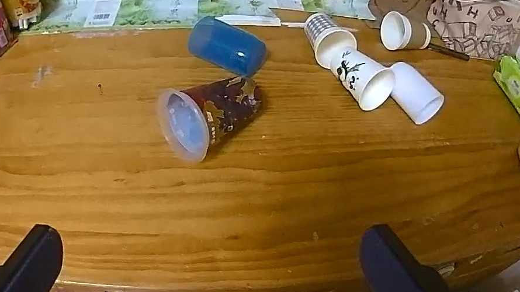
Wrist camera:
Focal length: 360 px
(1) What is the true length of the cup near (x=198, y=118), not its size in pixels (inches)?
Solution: 4.7 in
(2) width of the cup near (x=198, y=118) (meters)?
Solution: 0.072 m
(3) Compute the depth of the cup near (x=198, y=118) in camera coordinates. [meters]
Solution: 0.381 m
